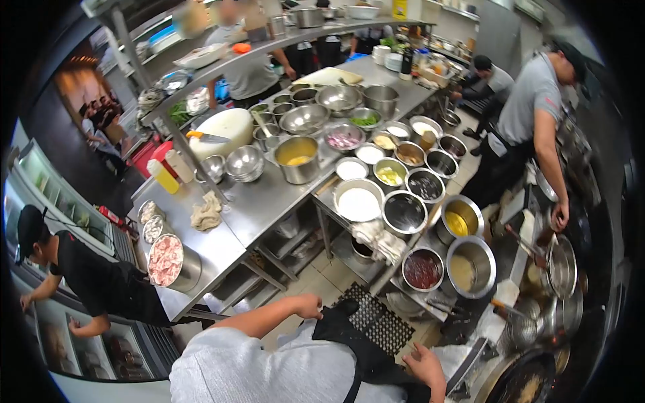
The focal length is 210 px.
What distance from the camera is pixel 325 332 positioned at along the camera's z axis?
455mm

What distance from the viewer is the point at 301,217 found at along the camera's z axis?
3.476ft

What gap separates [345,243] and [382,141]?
2.150ft

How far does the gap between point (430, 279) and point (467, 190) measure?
35.59 inches

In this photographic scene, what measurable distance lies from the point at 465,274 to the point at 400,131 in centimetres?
79.0

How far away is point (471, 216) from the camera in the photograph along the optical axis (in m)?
0.91

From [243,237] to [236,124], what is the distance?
600 millimetres

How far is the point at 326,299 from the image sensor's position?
4.265 ft

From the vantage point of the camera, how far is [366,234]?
0.62 metres

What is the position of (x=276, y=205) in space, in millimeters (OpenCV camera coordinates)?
(-179, -17, 791)

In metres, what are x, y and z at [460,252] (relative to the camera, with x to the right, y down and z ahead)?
(0.720, 0.224, 0.888)

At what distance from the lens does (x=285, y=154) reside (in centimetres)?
80.4

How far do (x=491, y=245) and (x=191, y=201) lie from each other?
1639 millimetres

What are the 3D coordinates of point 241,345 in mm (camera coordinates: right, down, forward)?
(-94, 158, 188)

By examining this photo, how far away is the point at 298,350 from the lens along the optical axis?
222mm

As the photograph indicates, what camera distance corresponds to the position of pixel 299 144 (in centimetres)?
76.1

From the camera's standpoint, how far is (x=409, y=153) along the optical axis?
845 mm
